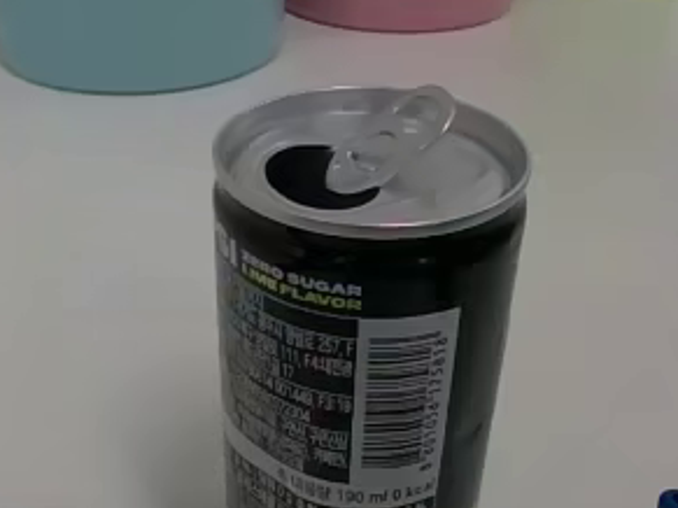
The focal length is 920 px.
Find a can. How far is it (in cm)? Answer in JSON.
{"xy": [369, 280], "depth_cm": 13.5}
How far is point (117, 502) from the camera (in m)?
0.224
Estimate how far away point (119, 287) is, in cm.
30.3
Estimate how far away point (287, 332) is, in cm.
14.4
